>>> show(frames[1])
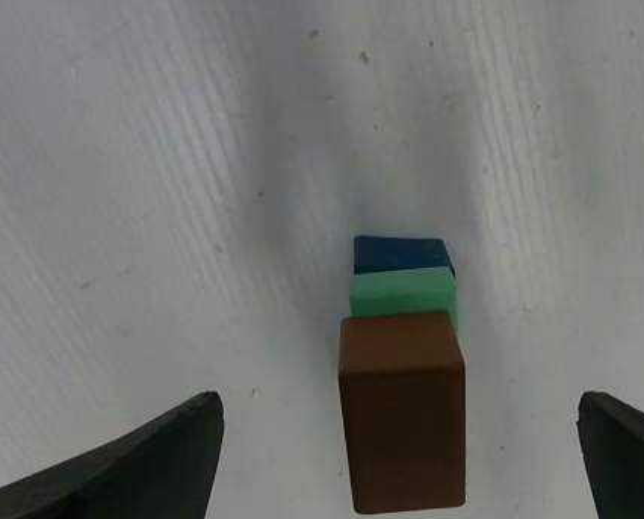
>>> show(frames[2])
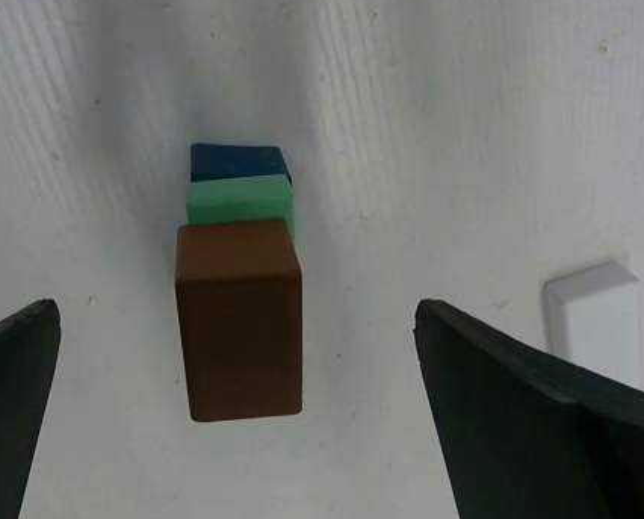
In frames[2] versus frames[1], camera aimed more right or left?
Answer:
right
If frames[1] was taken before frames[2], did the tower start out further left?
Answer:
no
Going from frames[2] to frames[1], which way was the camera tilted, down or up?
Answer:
up
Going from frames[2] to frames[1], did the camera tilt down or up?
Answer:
up
